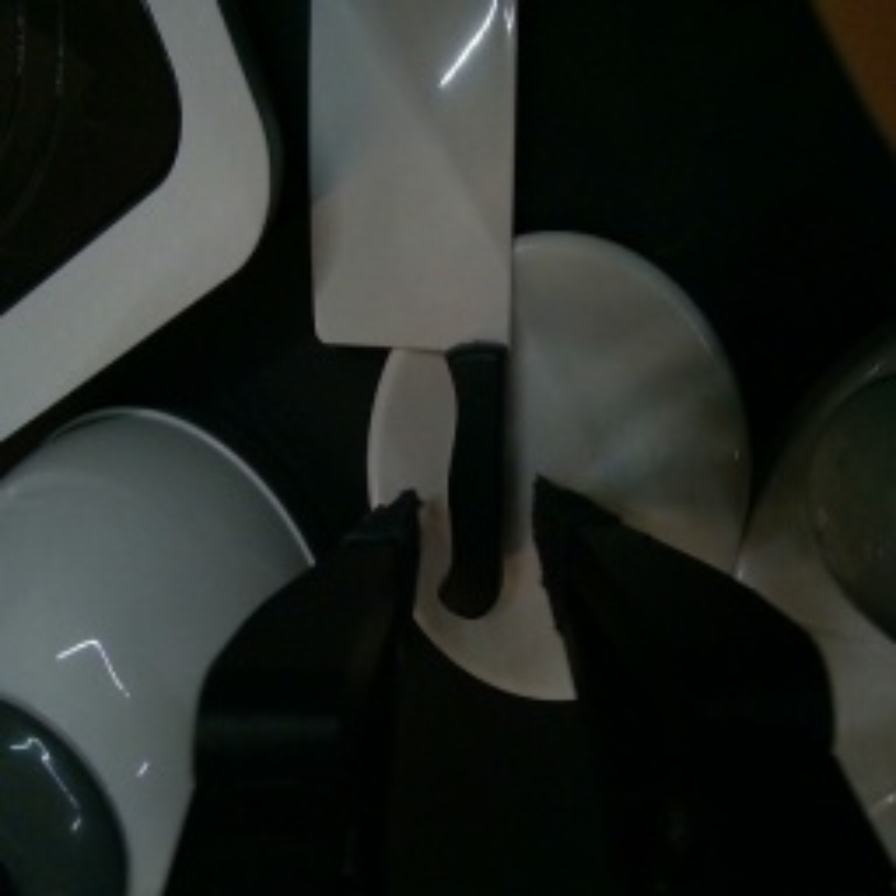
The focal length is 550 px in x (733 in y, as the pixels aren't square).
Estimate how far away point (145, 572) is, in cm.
13.4
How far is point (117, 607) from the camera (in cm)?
13.0
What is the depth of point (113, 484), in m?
0.140
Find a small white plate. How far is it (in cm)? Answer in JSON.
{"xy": [649, 386], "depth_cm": 14.3}
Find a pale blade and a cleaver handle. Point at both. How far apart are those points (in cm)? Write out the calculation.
Pale blade: at (407, 176), depth ≈ 14.4 cm
Cleaver handle: at (481, 439), depth ≈ 14.8 cm
Difference across the image ≈ 5.5 cm
Depth difference = 14.8 - 14.4 = 0.4 cm
Straight-line distance = sqrt(difference across the image^2 + depth difference^2) = sqrt(5.5^2 + 0.4^2) = 5.5 cm
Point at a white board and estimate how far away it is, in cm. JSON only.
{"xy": [225, 183], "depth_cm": 12.2}
